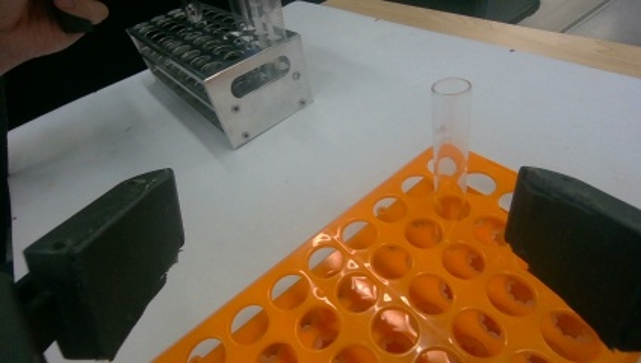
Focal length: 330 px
What would the coordinates of the test tube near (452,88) be in the camera's reference frame (x right, y down, z forward), in centimeters? -> (5.2, -3.6, 12.7)
